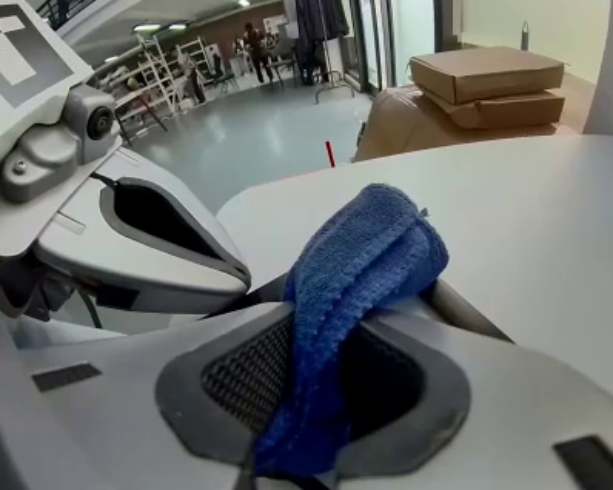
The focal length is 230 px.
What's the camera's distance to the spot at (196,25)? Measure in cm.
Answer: About 296.1 centimetres.
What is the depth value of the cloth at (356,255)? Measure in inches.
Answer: The camera is 4.0 inches from the cloth at (356,255).
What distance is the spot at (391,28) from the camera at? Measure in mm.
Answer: 1142 millimetres.
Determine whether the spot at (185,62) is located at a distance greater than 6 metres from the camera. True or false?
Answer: False.
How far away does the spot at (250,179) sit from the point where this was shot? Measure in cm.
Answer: Maybe 165.9 centimetres.
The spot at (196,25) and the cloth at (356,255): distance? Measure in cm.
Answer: It comes to 543.9 centimetres.
